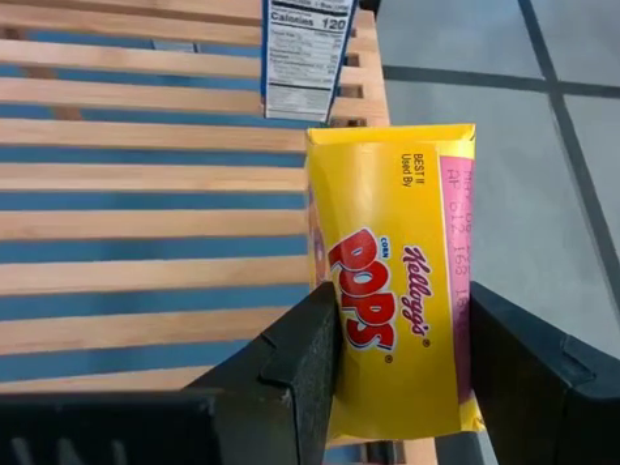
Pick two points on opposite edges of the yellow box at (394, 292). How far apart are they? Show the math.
Actual span ≈ 6.8 cm
Endpoints: (390, 127), (399, 439)
Apparent span = √((399 - 390)² + (439 - 127)²) = 312 px
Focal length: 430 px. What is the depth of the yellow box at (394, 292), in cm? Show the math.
Depth = focal length × actual span / apparent span = 430 × 6.8 / 312 = 9.4 cm
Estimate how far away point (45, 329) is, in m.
0.194
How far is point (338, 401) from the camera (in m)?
0.095
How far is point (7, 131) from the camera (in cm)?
22.2
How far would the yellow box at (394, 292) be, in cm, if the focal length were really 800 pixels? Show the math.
Depth = focal length × actual span / apparent span = 800 × 6.8 / 312 = 17.4 cm
